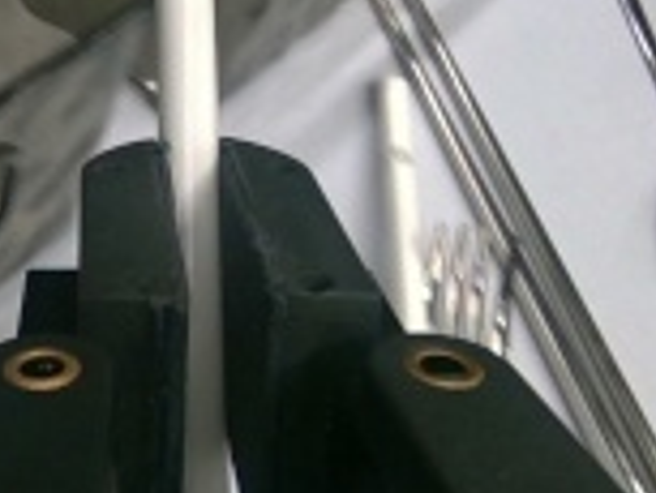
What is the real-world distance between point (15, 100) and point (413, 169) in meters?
0.14

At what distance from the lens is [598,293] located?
26.2cm

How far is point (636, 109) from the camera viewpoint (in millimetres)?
305

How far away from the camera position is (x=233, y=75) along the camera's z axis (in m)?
0.23

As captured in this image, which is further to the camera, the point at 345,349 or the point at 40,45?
the point at 40,45

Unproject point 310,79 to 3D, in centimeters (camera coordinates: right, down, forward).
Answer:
(-0.5, -4.6, 26.1)

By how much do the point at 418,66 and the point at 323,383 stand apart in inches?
8.17

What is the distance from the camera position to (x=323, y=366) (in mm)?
81

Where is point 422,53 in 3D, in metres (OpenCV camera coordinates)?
(0.026, -0.057, 0.282)

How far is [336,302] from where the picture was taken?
0.08 meters

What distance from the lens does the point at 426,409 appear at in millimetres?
71

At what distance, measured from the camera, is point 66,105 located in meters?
0.15

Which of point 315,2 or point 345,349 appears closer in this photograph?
point 345,349

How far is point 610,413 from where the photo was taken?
0.799 ft

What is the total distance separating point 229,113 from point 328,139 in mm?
27

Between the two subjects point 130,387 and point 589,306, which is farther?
point 589,306

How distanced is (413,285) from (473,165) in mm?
47
